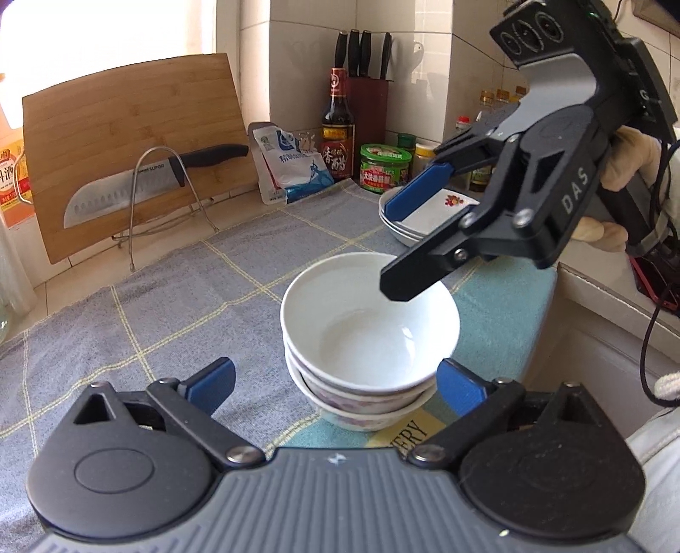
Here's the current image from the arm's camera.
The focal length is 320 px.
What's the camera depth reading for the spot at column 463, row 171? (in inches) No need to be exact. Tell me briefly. Somewhere near 7 inches.
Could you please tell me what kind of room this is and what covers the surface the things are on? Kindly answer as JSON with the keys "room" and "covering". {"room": "kitchen", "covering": "grey and teal cloth with yellow lines"}
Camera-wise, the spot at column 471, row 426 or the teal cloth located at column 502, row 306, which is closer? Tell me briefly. The spot at column 471, row 426, it seems.
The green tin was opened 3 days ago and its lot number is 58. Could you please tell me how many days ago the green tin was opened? The green tin was opened 3 days ago.
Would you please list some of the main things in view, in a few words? Stacked bowls, knife, cutting board, sauce bottle
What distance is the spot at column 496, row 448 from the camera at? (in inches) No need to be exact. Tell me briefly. 2 inches from the camera.
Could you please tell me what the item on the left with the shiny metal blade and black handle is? It is a large kitchen knife.
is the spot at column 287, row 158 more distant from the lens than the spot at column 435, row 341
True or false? true
